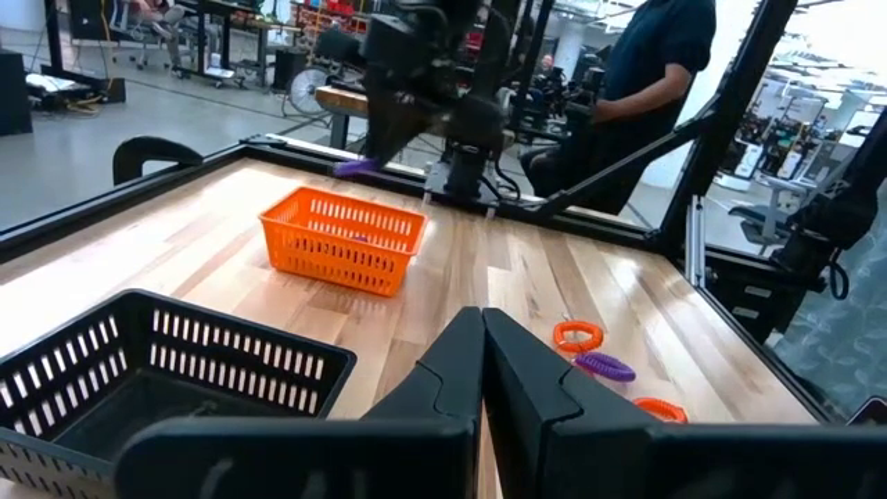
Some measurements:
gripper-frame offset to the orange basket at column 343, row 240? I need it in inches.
left: 4.2 inches, then down: 3.0 inches, then forward: 11.8 inches
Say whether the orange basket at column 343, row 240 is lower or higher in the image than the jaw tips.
higher
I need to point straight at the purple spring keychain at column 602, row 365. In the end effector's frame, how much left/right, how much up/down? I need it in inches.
right: 5.0 inches, then down: 6.8 inches
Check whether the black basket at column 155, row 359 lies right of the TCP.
no
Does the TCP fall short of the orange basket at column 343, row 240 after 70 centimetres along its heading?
no
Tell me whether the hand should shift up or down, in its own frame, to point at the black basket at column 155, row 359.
down
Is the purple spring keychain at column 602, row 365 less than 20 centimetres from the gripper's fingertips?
no
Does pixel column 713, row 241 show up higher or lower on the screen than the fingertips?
higher
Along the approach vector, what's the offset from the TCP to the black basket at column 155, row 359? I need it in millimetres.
roughly 154 millimetres
